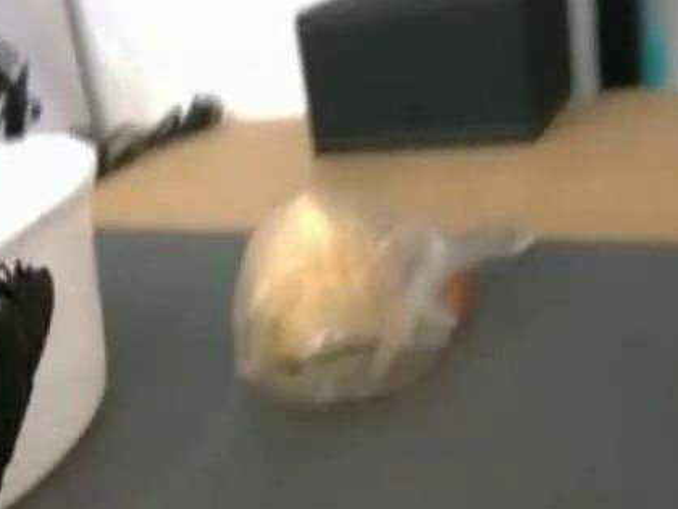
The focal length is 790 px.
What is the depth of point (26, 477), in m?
0.353
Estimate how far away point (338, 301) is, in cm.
36.8
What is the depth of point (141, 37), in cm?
96.3
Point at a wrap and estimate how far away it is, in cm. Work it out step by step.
Location: (346, 306)
Edges: (235, 281), (459, 325)
Size in the image = sqrt((459 - 235)^2 + (325 - 281)^2) = 228 px
True size: about 11.2 cm
Distance = focal length * true size / size in the image = 790 * 11.2 / 228 = 38.8 cm
